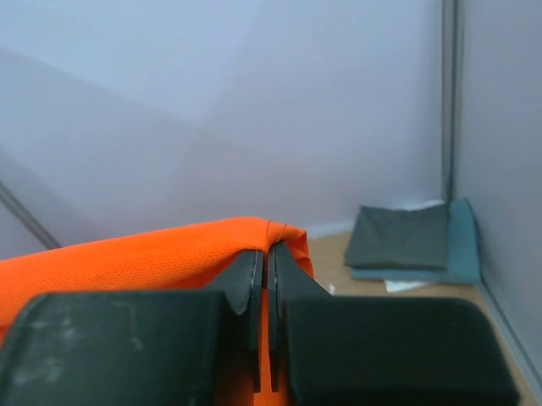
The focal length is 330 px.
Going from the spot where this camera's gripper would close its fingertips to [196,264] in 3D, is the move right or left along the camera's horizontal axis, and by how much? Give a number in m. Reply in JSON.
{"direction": "left", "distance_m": 0.025}

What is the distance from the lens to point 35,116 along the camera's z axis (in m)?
0.796

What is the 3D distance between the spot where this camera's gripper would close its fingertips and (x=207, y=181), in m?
0.765

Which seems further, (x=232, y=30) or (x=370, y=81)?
(x=370, y=81)

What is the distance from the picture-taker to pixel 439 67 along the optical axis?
0.685m

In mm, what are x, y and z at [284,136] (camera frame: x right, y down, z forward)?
(28, -159, 800)

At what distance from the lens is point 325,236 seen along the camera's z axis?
916 millimetres

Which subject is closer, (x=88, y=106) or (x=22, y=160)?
(x=88, y=106)

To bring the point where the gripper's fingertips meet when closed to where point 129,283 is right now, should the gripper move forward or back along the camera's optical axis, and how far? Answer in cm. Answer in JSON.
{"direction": "back", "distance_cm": 3.1}

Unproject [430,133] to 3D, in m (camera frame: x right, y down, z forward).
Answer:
(0.373, -0.164, 0.776)

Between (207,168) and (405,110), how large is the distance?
19.62 inches

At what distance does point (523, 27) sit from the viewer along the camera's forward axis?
43.7 cm

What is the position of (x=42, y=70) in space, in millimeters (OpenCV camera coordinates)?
(-508, -293, 726)

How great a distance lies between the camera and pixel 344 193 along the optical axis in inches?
35.24

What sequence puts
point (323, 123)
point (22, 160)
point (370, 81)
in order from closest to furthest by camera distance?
point (370, 81), point (323, 123), point (22, 160)

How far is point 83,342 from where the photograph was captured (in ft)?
0.104

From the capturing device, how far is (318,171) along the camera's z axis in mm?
857

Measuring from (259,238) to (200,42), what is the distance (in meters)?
0.664

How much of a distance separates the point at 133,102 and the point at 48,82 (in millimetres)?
190

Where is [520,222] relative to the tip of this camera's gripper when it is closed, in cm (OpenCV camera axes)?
(41.5, 1.4, 39.6)

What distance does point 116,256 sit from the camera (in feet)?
0.412

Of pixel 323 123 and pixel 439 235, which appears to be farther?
pixel 323 123

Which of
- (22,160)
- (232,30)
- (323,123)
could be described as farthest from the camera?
(22,160)

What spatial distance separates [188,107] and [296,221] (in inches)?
16.87

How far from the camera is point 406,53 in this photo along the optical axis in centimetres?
67.1

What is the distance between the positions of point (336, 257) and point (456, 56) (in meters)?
0.515

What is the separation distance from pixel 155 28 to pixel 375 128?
0.523 m
